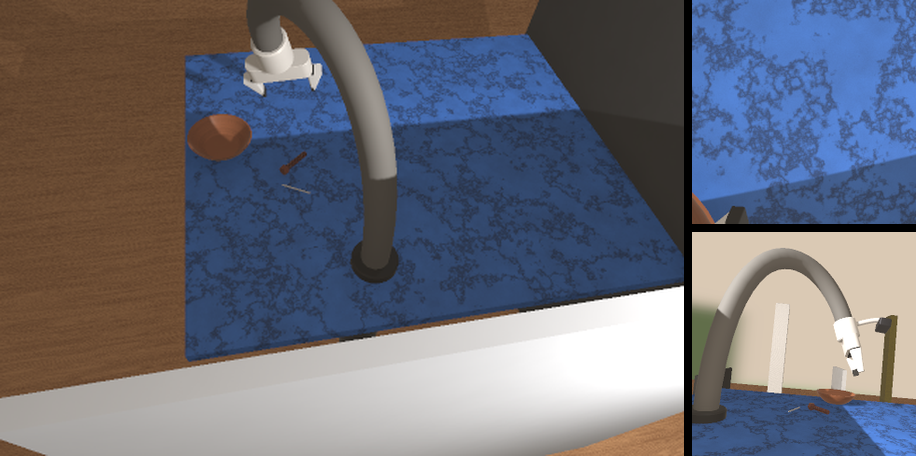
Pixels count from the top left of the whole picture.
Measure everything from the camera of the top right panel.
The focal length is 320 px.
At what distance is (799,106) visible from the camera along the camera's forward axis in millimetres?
250

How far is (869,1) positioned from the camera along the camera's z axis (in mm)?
246

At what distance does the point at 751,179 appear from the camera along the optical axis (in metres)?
0.253

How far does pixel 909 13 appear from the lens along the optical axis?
0.813 feet

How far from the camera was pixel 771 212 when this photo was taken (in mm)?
256

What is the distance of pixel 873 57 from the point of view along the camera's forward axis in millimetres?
250

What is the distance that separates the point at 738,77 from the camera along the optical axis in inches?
9.70

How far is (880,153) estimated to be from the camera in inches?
10.07
